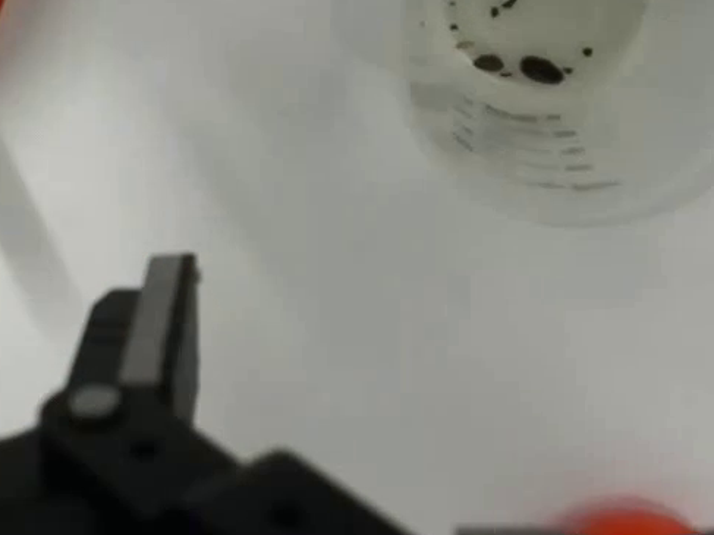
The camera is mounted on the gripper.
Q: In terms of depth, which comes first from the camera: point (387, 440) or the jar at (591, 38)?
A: The jar at (591, 38), I think.
